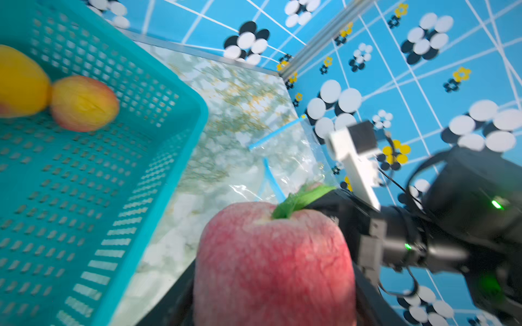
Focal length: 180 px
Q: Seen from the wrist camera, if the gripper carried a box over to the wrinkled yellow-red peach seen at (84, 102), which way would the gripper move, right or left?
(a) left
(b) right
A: (a)
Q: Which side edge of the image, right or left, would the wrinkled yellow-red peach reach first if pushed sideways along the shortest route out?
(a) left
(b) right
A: (a)
